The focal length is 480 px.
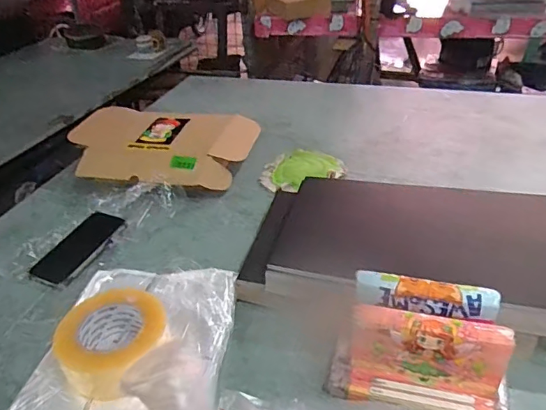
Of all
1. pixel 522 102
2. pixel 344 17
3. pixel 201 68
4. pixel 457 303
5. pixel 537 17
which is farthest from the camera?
pixel 201 68

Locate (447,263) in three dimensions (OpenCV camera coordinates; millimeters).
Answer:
(224, 76, 638)

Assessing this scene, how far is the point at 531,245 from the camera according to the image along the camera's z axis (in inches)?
25.60

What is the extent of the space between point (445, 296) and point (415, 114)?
77.4 cm

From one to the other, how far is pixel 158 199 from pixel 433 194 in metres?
0.466

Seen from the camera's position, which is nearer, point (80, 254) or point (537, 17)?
point (80, 254)

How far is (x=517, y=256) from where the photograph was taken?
2.099 ft

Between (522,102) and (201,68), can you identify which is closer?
(522,102)

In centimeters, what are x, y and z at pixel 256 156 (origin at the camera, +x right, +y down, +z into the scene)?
(-3.7, -10.3, 103.2)

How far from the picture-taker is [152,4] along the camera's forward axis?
2.642m

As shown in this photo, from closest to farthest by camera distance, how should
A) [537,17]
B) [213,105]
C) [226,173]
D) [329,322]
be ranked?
[329,322], [226,173], [213,105], [537,17]

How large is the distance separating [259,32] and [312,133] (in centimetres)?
147.6

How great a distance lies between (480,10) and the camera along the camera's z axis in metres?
1.971

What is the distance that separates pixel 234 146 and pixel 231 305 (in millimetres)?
420

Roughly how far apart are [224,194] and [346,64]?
1483 mm

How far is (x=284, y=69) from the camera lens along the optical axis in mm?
2828

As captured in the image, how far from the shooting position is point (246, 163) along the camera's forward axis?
1001mm

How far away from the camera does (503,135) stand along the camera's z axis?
108.6 centimetres

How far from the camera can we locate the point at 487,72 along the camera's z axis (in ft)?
8.456

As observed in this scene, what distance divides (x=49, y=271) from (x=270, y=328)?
0.386 meters

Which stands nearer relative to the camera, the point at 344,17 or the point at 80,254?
the point at 80,254

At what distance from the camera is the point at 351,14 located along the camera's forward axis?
218.3 centimetres

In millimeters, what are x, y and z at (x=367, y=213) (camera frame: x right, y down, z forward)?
(137, 12, 719)
